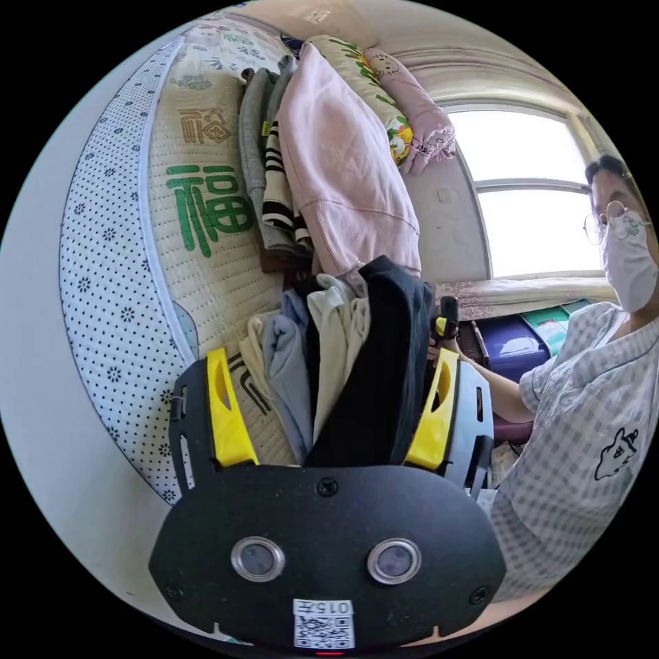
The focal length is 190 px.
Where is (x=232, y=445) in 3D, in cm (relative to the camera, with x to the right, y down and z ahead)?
(-3.9, 4.2, 6.1)

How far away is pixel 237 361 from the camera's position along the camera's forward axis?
0.170 metres

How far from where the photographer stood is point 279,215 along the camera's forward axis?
0.498 feet

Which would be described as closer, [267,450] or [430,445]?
[430,445]

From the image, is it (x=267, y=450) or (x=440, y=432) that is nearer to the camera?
(x=440, y=432)

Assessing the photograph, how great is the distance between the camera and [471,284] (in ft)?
3.446

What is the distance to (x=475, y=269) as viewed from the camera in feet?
3.485

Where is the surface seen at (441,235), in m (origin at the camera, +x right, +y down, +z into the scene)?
(0.734, -0.673, 1.072)

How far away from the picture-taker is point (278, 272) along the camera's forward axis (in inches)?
8.43

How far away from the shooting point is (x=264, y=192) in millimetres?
145

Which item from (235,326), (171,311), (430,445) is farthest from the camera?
(235,326)

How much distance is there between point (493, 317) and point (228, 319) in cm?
138.0

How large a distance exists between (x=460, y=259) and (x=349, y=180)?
129.2 cm

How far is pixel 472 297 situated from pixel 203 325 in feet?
4.389

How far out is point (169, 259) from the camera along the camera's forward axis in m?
0.115

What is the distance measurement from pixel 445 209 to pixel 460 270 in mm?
432

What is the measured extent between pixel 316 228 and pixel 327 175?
0.068 meters

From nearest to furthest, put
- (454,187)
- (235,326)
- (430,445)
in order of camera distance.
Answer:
1. (430,445)
2. (235,326)
3. (454,187)

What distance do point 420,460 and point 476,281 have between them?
4.754 feet

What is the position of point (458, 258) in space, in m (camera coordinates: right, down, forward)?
(0.856, -0.528, 1.088)

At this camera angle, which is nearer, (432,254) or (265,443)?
(265,443)

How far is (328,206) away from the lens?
0.535 feet

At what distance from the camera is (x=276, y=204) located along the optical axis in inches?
5.86
